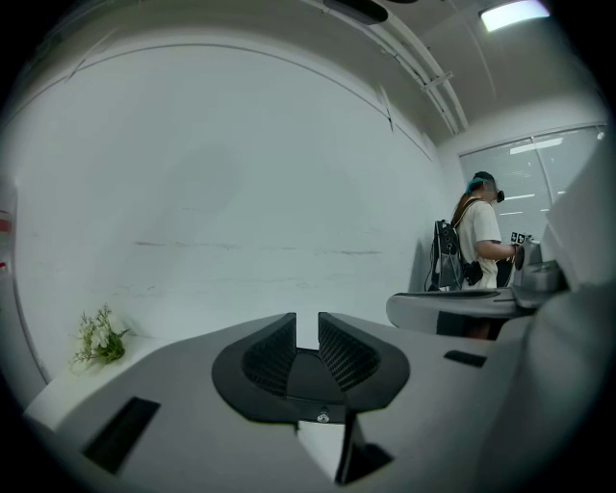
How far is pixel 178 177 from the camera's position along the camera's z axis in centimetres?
33.1

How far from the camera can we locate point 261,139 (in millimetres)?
445

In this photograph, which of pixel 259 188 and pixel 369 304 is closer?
pixel 259 188

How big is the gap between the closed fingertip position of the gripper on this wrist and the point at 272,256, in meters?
0.375

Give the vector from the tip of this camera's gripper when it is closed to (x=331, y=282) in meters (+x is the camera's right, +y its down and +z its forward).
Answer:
(0.088, 0.099, 0.455)

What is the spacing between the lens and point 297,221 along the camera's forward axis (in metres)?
0.506

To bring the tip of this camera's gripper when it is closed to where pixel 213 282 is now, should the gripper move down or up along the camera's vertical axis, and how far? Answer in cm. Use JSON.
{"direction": "down", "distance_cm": 6.0}

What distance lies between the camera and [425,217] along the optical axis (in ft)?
3.329

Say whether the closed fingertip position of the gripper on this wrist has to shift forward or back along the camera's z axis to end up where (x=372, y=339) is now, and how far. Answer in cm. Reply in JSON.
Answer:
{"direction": "back", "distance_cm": 4.4}

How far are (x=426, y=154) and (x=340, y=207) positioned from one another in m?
1.597

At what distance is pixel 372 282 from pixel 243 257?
0.603 metres

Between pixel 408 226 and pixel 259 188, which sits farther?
pixel 408 226

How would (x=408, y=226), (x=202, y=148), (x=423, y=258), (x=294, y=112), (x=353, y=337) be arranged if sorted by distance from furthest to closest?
1. (x=423, y=258)
2. (x=408, y=226)
3. (x=294, y=112)
4. (x=202, y=148)
5. (x=353, y=337)

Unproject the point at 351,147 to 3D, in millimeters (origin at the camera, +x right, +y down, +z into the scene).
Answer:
(224, -492, 641)

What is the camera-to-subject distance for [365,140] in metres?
0.695

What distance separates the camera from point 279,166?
47.6 cm

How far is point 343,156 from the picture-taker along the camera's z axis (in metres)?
0.611

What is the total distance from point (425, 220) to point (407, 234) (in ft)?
1.281

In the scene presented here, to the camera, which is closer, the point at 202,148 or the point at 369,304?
the point at 202,148

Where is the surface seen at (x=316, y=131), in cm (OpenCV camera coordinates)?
(3.8, -50.3, 54.9)

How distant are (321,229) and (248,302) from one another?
1.195ft

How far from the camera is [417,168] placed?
1006 millimetres

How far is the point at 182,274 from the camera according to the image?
34.0 centimetres

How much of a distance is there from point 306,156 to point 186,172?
431mm

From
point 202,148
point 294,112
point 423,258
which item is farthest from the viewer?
point 423,258

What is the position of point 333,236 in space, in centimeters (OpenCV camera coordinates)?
(10.3, -3.3, 57.3)

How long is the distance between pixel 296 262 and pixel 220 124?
567 mm
